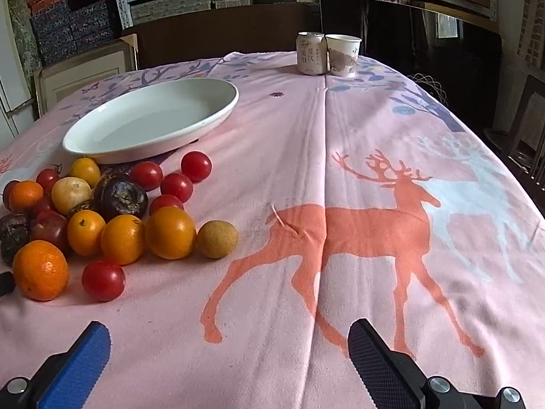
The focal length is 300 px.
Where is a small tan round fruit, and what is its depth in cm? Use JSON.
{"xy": [217, 238], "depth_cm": 20.1}
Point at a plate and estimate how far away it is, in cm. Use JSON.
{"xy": [150, 121], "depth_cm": 41.8}
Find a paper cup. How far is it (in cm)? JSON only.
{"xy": [342, 47], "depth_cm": 46.1}
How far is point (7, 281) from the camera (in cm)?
20.1
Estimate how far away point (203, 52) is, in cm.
118.4
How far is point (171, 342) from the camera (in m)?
0.160
